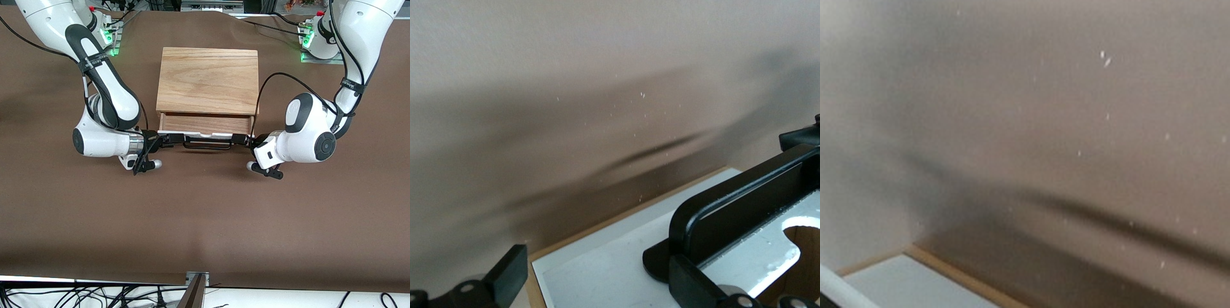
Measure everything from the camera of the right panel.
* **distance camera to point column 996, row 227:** 34 cm
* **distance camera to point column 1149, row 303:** 27 cm
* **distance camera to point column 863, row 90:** 41 cm
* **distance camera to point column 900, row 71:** 37 cm
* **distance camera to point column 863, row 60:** 40 cm
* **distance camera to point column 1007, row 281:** 35 cm
